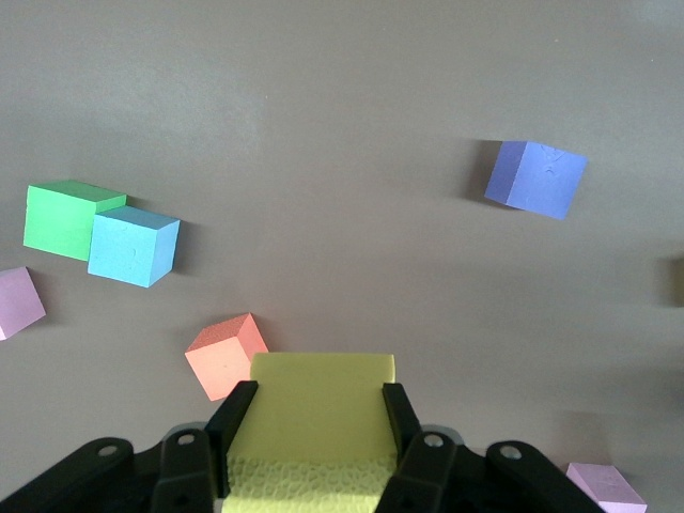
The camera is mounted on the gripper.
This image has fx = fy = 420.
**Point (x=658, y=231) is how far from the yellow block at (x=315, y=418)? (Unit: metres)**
Looks like 0.488 metres.

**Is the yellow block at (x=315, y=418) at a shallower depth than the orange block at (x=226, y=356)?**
yep

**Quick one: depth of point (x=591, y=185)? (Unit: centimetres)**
Around 44.4 centimetres.

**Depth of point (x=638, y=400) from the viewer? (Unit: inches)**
20.5 inches or so.

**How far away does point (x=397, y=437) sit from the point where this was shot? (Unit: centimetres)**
About 13.0 centimetres from the camera.

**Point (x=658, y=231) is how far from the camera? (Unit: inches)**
The depth is 18.1 inches.

